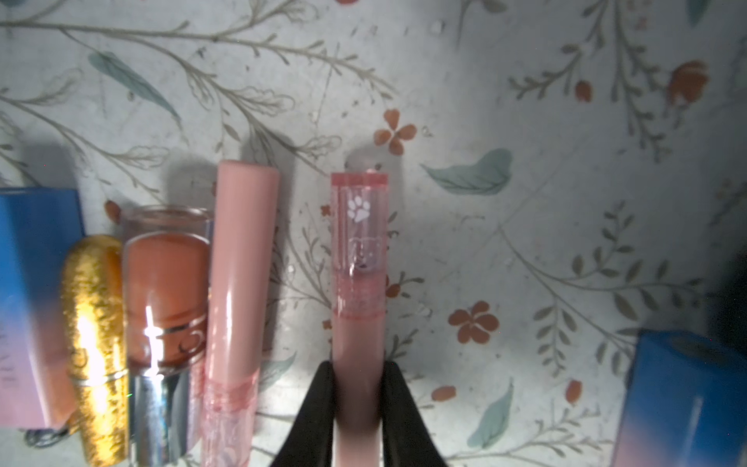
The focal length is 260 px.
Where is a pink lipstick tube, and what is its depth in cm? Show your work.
Position in the image: (229, 359)
Edges: (208, 313), (264, 317)
Size in pixels = √((264 - 208)² + (317 - 313)²) = 56 px
Actual size ≈ 1.6 cm
Depth = focal length · actual size / size in pixels = 260 · 1.6 / 56 = 7.4 cm
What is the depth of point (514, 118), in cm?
8.0
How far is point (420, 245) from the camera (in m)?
0.09
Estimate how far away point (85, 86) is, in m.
0.08
